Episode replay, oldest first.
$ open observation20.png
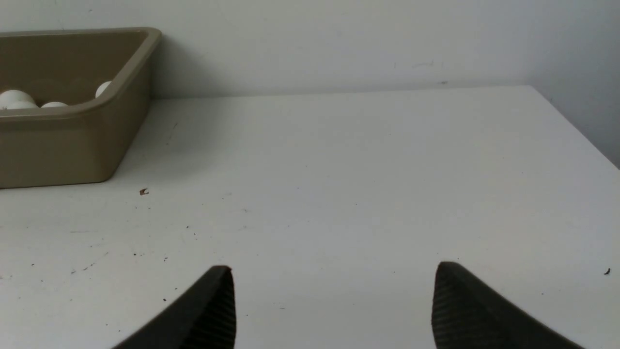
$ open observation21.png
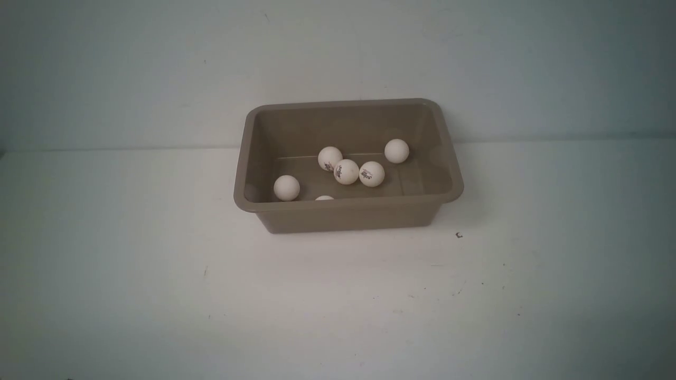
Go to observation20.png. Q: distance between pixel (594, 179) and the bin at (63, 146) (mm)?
Looks like 486 mm.
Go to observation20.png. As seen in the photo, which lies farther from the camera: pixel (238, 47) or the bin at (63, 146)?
It would be pixel (238, 47).
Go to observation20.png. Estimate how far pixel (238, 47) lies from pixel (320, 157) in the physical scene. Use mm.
About 200 mm, straight-line.
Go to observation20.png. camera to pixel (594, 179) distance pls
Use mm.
Depth: 419 mm.
